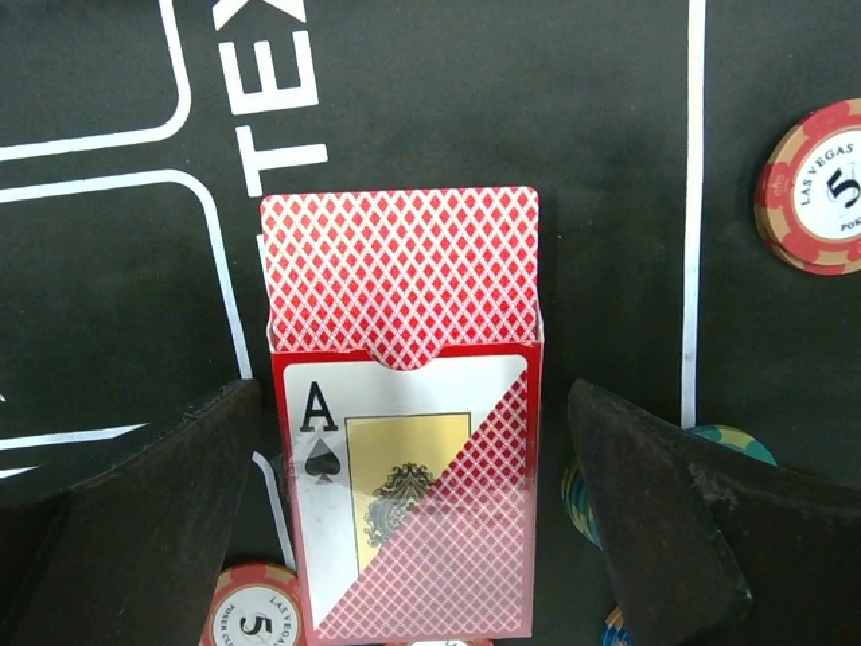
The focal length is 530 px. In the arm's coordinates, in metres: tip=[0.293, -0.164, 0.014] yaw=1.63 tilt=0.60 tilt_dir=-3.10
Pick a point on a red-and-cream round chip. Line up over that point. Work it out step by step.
Red-and-cream round chip: pixel (814, 189)
Going straight down, the gripper lands at: (413, 391)
Offset right in the image ≈ 0.099 m
Offset up in the image ≈ 0.056 m
Image right, in the arm's axes = (cos(yaw), sin(yaw)) = (cos(1.63), sin(1.63)) = (-0.059, 0.998)
Image up, in the arm's axes = (-sin(yaw), cos(yaw)) = (-0.998, -0.059)
Move = offset right × image right + offset up × image up = 0.099 × (-0.059, 0.998) + 0.056 × (-0.998, -0.059) = (-0.062, 0.095) m
New position = tip + move = (0.293, -0.164) + (-0.062, 0.095) = (0.231, -0.069) m
Distance to move = √((-0.062)² + 0.095²) = 0.113 m
Lined up before the move (within 0.02 m)? 0.113 ≥ 0.02, so no
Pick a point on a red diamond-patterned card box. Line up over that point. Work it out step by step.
Red diamond-patterned card box: pixel (404, 512)
Going straight down, the gripper lands at: (413, 391)
Offset right in the image ≈ -0.003 m
Offset up in the image ≈ -0.026 m
Image right, in the arm's axes = (cos(yaw), sin(yaw)) = (cos(1.63), sin(1.63)) = (-0.059, 0.998)
Image up, in the arm's axes = (-sin(yaw), cos(yaw)) = (-0.998, -0.059)
Move = offset right × image right + offset up × image up = -0.003 × (-0.059, 0.998) + (-0.026) × (-0.998, -0.059) = (0.026, -0.001) m
New position = tip + move = (0.293, -0.164) + (0.026, -0.001) = (0.319, -0.165) m
Distance to move = √(0.026² + (-0.001)²) = 0.026 m
Lined up before the move (within 0.02 m)? 0.026 ≥ 0.02, so no
